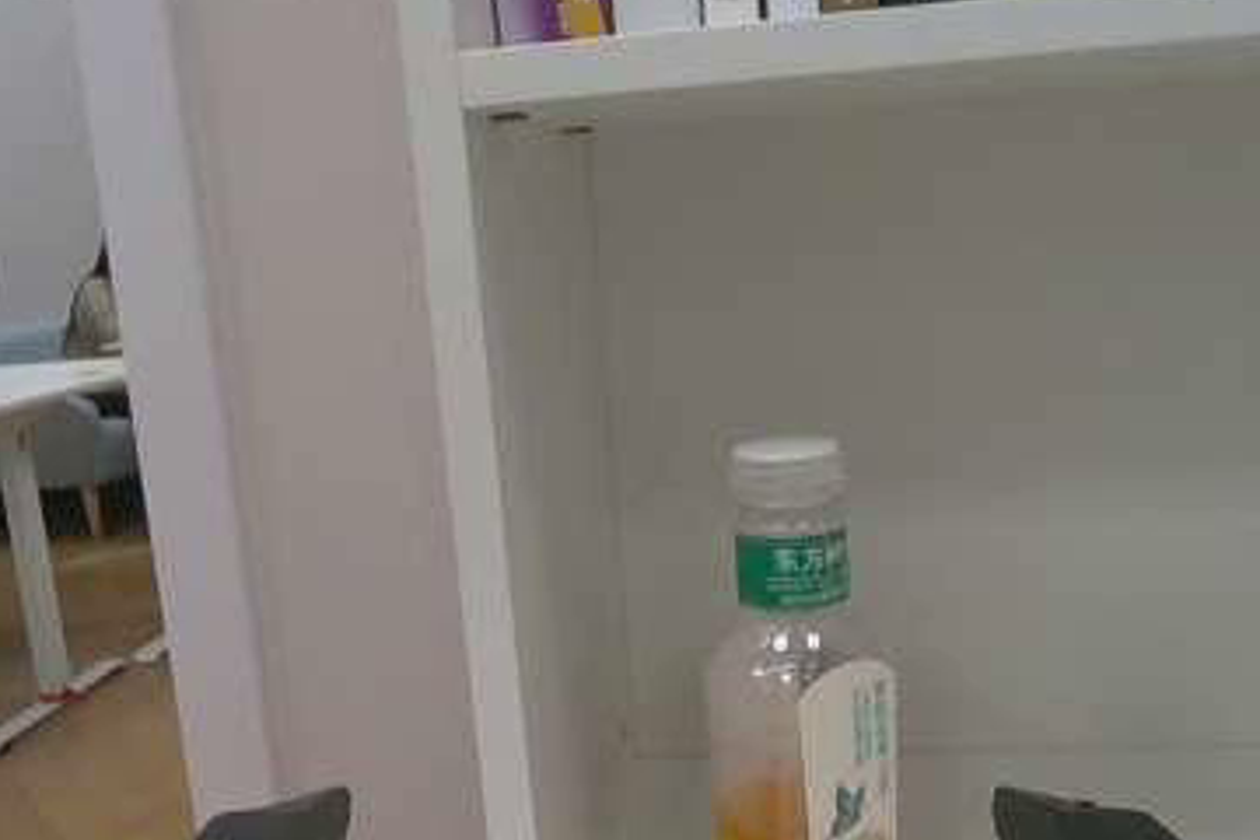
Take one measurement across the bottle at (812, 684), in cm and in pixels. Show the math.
True span: about 6.6 cm
Edge pixels: (707, 688), (889, 682)
Apparent span = sqrt((889 - 707)^2 + (688 - 682)^2) = 182 px
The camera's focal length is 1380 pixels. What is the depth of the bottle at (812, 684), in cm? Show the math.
Distance = focal length * true span / apparent span = 1380 * 6.6 / 182 = 50.0 cm
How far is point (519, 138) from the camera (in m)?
0.526
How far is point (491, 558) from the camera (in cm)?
47.7
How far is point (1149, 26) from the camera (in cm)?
40.8
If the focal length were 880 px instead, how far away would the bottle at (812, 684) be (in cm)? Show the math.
Distance = focal length * true span / apparent span = 880 * 6.6 / 182 = 31.9 cm
